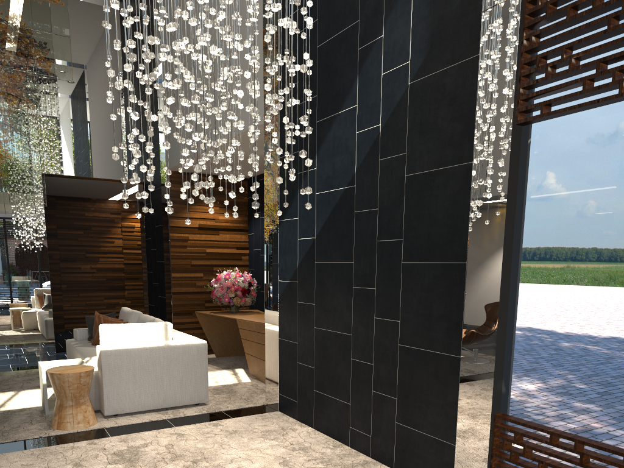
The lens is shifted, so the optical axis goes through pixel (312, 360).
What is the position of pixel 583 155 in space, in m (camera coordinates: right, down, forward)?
(1.25, -0.94, 2.41)

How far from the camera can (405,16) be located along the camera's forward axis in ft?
10.9

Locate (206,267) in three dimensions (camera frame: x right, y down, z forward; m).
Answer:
(-1.66, -1.46, 8.26)

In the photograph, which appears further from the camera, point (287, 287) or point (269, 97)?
point (287, 287)

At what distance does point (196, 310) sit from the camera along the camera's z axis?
825 cm

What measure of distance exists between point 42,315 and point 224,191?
3.51 metres

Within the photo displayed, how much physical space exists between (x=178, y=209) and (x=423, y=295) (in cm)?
557

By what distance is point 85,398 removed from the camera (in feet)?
15.4

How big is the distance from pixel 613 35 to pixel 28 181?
23.9 ft

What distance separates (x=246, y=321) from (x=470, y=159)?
4.26 meters

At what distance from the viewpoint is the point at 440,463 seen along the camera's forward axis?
3.38 m

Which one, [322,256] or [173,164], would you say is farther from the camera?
[173,164]

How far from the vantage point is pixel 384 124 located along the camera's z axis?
3.56m

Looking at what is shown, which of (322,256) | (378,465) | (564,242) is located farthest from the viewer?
(322,256)

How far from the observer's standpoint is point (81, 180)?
877cm

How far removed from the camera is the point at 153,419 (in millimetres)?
4950

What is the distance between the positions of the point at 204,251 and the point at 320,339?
14.3ft

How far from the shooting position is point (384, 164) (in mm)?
3596

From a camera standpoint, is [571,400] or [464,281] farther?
[464,281]

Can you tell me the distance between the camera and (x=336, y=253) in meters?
4.18

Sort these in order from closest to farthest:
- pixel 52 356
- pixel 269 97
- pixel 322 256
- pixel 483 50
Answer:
pixel 483 50 → pixel 269 97 → pixel 322 256 → pixel 52 356

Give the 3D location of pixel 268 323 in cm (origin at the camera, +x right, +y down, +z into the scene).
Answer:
(-44, -37, 531)

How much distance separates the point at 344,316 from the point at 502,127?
1805 millimetres
